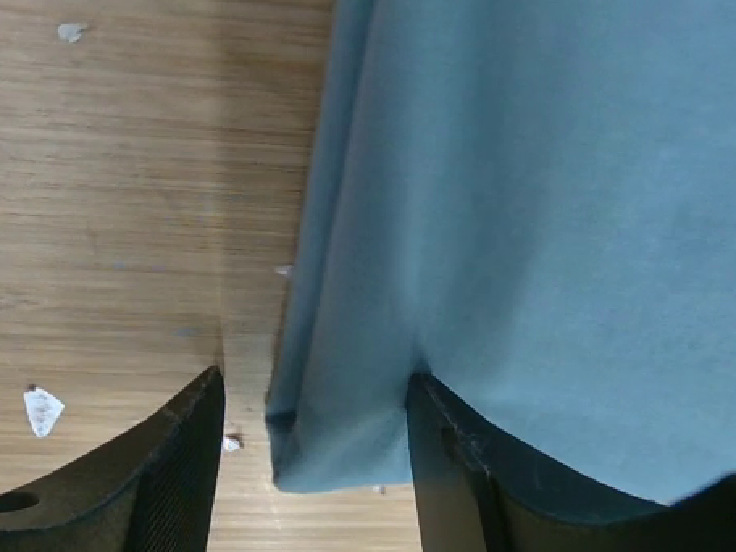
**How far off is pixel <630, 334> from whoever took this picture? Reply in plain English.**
Maybe 15.1cm.

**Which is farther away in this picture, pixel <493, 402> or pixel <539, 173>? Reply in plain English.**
It would be pixel <493, 402>.

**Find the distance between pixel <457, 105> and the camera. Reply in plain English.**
Pixel <457, 105> sits about 11.8cm away.

